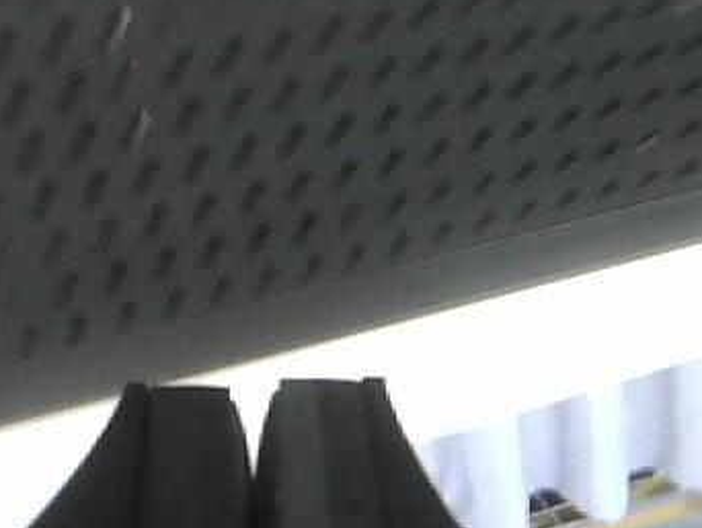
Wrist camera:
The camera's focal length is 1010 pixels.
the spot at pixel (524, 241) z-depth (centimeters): 36.2
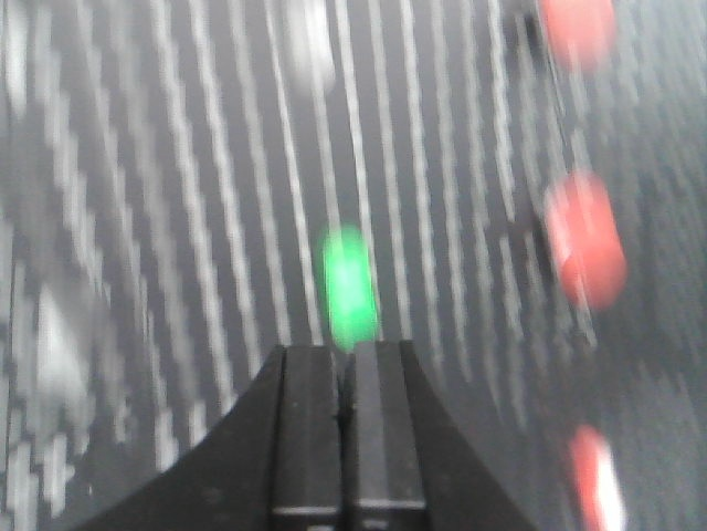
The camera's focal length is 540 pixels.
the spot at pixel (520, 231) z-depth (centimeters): 28.6
